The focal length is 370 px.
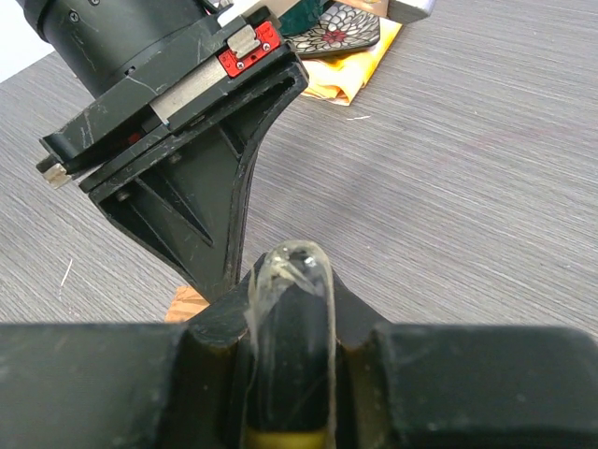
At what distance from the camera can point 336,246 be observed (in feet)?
0.930

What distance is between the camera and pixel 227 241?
17.0 cm

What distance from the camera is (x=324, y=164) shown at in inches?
13.07

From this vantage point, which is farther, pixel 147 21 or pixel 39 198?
pixel 39 198

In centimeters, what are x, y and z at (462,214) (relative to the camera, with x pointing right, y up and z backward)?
(12.9, 0.7, -28.9)

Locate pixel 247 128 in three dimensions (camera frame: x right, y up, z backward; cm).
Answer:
(-2.1, 3.7, -14.2)

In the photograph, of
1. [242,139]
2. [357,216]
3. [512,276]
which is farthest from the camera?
[357,216]

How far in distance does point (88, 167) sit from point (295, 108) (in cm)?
27.1

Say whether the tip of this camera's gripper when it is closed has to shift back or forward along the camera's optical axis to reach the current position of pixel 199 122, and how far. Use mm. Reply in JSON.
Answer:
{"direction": "back", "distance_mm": 18}

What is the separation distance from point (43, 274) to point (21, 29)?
0.423m

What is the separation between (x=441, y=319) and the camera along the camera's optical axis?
24.5 cm

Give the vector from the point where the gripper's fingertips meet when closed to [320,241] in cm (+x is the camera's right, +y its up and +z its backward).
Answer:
(1.9, 0.4, -13.7)

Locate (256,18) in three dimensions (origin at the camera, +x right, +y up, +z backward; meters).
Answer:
(-0.014, 0.066, -0.117)

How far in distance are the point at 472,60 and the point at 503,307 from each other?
0.931 feet

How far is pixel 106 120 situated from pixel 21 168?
328 mm

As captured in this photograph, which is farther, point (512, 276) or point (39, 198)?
point (39, 198)

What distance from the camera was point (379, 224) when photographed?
0.954 feet

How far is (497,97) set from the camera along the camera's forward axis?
14.16 inches

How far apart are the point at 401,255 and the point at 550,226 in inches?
4.60

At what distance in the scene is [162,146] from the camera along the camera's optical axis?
5.35 inches

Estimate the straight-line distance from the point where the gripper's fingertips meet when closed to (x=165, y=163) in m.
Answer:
0.069

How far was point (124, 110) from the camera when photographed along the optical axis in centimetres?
12.1

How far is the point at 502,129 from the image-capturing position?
335 mm

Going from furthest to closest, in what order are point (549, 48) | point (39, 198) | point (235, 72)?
point (549, 48)
point (39, 198)
point (235, 72)

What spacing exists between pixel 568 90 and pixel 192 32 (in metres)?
0.392

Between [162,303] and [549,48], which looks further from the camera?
[549,48]

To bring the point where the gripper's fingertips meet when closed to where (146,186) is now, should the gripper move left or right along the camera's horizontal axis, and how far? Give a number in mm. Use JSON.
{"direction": "left", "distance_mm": 60}
